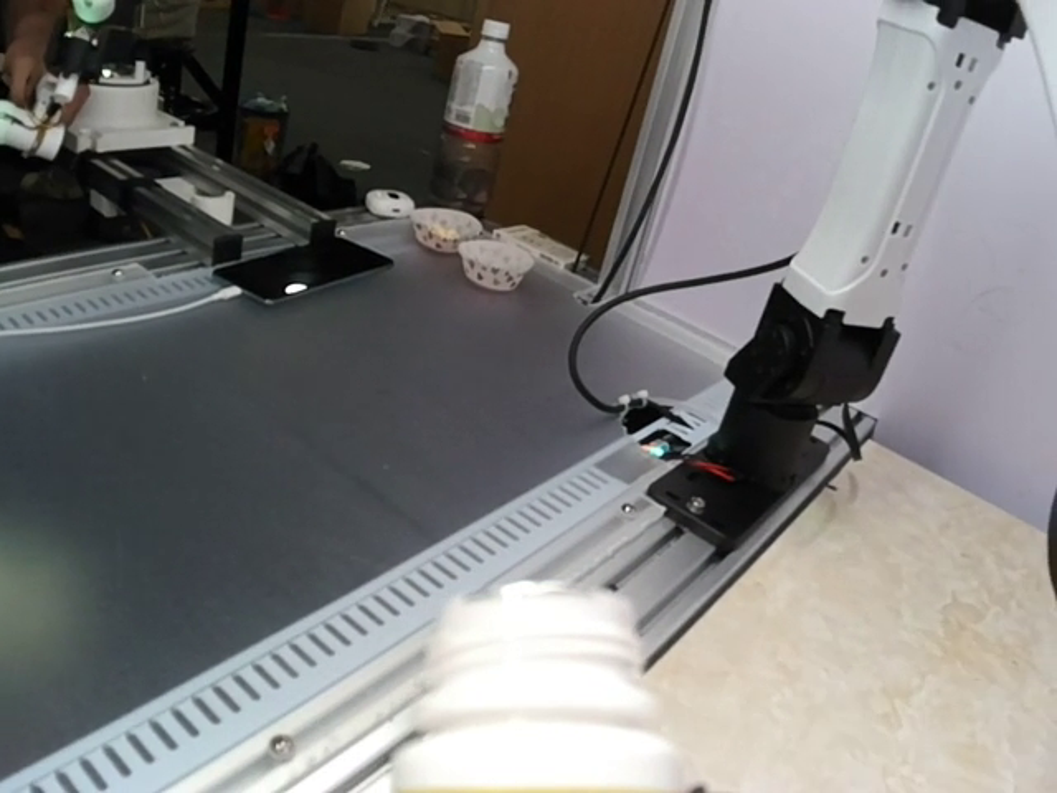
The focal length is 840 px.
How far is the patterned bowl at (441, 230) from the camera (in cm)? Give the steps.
Physical span ≈ 6.9 cm
Opposite edges: (415, 230), (481, 230)
Span in the image = 481 - 415 = 66 px
Distance = focal length · physical span / span in the image = 840 · 6.9 / 66 = 87.8 cm
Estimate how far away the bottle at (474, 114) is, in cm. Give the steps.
Physical span ≈ 7.1 cm
Opposite edges: (447, 109), (506, 122)
Span in the image = √((506 - 447)² + (122 - 109)²) = 60 px
Distance = focal length · physical span / span in the image = 840 · 7.1 / 60 = 99.4 cm
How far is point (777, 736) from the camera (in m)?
0.394
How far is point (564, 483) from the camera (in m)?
0.548
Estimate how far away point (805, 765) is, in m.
0.379
